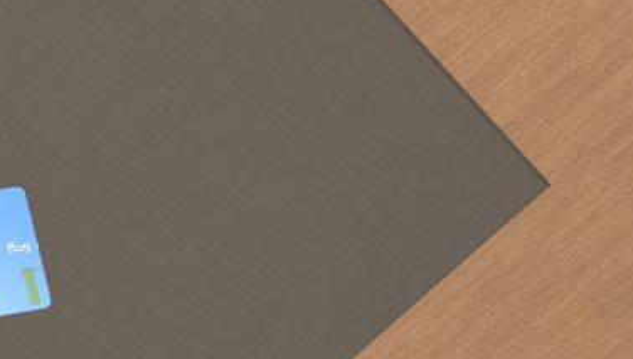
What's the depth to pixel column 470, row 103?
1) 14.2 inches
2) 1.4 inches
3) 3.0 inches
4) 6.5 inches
1) 14.2 inches
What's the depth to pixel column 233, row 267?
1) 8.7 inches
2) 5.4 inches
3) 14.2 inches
3) 14.2 inches
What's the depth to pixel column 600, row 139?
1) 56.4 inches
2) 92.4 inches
1) 56.4 inches
